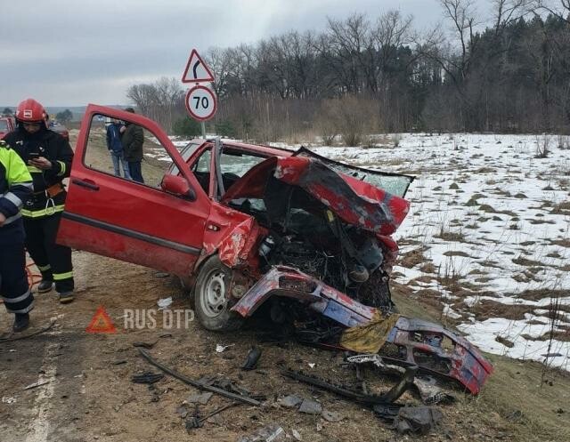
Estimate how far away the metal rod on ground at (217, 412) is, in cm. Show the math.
Edge pixels: (200, 420), (239, 402)
Actual size ≈ 25.8 cm
Apparent size = √((239 − 200)² + (420 − 402)²) = 43 px
Focal length ≈ 500 px
Depth = focal length × actual size ÷ apparent size = 500 × 25.8 ÷ 43 = 300.0 cm
